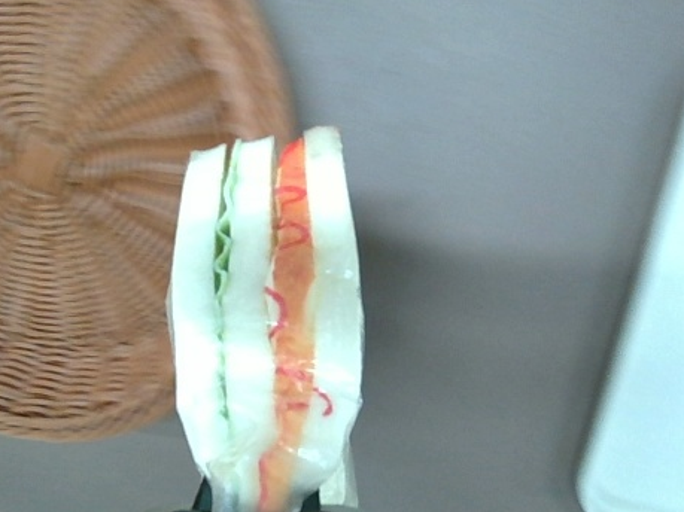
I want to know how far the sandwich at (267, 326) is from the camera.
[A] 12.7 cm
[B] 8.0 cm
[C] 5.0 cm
[A] 12.7 cm

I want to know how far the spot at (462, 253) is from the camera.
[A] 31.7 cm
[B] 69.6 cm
[A] 31.7 cm

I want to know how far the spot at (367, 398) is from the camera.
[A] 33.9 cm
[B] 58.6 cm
[A] 33.9 cm

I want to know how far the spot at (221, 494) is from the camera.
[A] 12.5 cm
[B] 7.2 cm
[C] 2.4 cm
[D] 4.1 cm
[A] 12.5 cm

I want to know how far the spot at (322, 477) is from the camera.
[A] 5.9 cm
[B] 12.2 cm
[B] 12.2 cm

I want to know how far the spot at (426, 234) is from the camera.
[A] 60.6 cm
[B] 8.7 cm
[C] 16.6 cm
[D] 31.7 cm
[D] 31.7 cm

